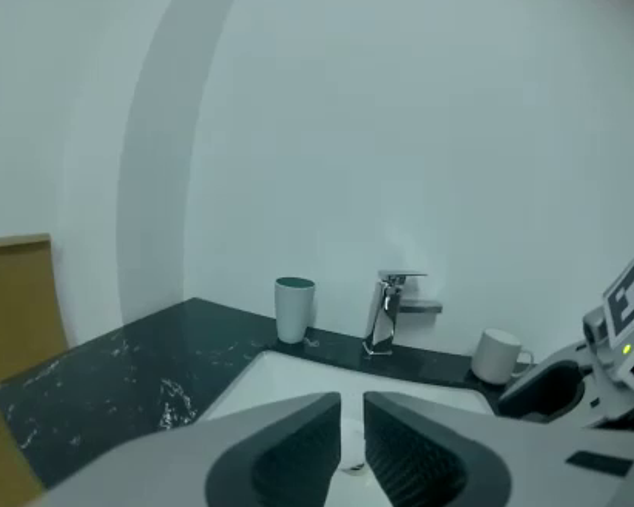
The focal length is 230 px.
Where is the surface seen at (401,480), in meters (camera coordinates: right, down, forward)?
(0.029, 0.084, 0.059)

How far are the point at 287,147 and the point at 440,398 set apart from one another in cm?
67.4

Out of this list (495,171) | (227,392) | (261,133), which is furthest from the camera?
(261,133)

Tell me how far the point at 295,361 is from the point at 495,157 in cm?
65.9

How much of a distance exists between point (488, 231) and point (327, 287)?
16.43 inches

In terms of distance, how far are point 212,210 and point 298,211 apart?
26.1cm

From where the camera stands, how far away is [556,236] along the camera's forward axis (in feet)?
1.336

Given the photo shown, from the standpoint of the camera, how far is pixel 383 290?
0.456m

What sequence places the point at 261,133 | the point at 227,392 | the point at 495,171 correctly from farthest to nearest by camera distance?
the point at 261,133, the point at 495,171, the point at 227,392

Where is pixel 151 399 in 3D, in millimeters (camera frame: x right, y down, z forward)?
(-266, 218, 291)

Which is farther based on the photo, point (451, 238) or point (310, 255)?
point (310, 255)

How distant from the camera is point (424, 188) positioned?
495 millimetres

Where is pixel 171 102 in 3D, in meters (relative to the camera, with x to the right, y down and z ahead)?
(-0.399, -0.411, 0.545)

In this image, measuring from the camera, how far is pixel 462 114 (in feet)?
1.477

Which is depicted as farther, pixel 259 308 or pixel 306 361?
pixel 259 308

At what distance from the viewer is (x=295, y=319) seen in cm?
49.7

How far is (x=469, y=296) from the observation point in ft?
1.593

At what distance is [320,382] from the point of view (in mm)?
417

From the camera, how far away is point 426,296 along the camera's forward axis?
0.516m

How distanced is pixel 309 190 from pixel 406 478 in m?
0.567

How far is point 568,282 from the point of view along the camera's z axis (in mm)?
401

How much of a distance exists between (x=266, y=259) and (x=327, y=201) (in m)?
0.222

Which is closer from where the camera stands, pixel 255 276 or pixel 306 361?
pixel 306 361
